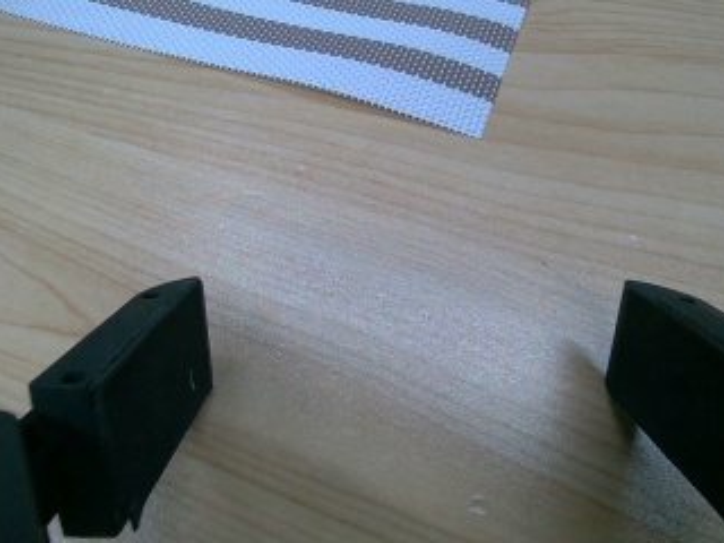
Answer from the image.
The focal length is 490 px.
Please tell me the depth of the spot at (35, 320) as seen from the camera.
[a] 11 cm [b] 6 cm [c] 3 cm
a
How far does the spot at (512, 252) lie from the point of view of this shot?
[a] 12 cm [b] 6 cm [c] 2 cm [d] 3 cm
a
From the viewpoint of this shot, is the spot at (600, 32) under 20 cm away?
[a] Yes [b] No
a
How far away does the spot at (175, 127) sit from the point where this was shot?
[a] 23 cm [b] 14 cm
b
